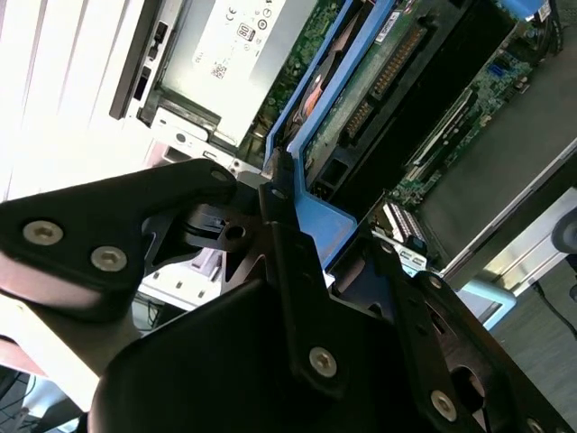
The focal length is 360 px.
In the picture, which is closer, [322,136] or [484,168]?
[322,136]

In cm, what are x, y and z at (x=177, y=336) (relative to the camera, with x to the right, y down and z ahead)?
(-2.0, 2.2, 6.4)

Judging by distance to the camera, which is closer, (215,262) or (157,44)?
(157,44)

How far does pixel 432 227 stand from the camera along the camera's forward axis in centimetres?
42.6

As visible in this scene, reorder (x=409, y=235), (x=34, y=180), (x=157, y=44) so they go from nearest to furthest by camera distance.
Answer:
1. (x=157, y=44)
2. (x=409, y=235)
3. (x=34, y=180)

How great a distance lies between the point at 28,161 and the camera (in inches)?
19.01

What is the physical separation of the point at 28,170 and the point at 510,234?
593 millimetres

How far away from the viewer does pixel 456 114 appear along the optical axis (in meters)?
0.35

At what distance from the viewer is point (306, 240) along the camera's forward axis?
0.10 metres

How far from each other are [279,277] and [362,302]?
0.04 meters

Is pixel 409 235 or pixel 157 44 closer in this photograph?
pixel 157 44

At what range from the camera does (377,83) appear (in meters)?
0.13

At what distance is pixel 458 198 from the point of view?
0.40 meters

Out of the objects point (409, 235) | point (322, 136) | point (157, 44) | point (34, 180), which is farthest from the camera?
point (34, 180)

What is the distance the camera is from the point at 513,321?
182.4 cm

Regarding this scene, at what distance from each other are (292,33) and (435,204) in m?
0.29

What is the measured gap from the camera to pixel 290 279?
0.08 metres

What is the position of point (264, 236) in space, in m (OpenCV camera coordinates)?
(-0.006, 0.006, 0.096)

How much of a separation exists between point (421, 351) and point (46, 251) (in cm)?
7.9

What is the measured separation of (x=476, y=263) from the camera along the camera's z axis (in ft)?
1.12

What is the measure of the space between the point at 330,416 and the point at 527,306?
2.13 meters

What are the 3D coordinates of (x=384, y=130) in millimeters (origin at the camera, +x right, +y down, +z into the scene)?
(36, -31, 132)

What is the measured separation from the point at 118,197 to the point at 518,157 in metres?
0.37
